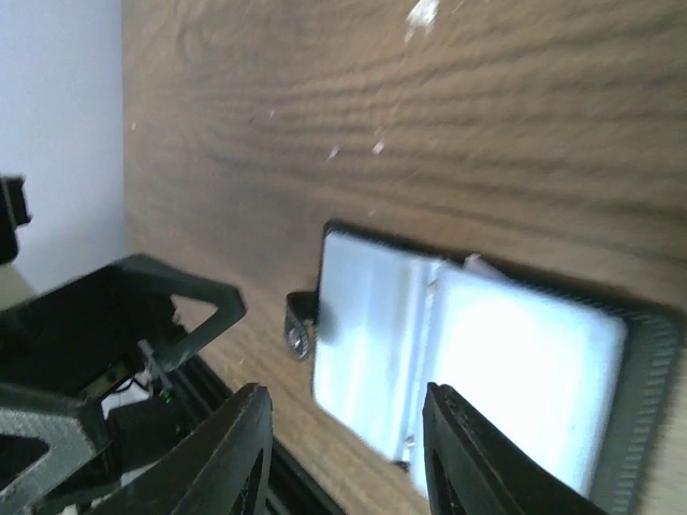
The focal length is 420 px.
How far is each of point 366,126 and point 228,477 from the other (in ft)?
0.540

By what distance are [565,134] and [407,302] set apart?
84mm

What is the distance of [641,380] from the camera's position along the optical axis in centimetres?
11.4

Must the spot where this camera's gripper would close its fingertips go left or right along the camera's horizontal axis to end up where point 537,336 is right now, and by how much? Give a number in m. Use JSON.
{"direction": "right", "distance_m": 0.060}

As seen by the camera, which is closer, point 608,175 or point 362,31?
point 608,175

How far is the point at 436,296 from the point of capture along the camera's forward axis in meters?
0.165

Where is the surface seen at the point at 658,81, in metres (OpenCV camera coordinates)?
(0.085, -0.047, 0.111)

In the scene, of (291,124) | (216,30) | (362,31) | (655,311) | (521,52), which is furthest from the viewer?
(216,30)

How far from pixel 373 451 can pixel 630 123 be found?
0.589ft

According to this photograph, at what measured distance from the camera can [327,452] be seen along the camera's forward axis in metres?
0.244

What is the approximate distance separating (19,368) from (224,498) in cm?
16.0

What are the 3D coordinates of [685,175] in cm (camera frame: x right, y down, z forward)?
(9.0, -2.2, 10.9)

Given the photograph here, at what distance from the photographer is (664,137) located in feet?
0.365

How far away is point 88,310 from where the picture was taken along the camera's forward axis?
0.680 ft

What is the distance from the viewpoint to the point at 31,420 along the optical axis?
12.0 cm

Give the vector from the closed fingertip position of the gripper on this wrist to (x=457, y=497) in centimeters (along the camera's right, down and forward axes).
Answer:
(2.1, 1.2, -1.5)

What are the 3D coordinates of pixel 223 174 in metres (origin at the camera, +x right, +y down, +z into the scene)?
(-0.091, -0.064, 0.322)

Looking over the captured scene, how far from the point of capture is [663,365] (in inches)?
4.41

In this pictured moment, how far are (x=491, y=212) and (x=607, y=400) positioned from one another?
70 millimetres

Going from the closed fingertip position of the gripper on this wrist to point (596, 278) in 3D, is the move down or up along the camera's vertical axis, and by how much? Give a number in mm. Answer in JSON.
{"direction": "up", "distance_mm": 28}

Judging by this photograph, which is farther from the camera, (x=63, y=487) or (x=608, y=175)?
(x=63, y=487)

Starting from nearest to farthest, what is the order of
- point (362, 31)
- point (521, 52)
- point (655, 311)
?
1. point (655, 311)
2. point (521, 52)
3. point (362, 31)

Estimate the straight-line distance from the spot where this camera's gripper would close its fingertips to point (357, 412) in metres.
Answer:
0.118

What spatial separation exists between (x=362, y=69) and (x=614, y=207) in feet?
0.419

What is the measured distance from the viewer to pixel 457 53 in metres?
0.157

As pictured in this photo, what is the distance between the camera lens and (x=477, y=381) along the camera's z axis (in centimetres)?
15.1

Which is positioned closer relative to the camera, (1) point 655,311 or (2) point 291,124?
(1) point 655,311
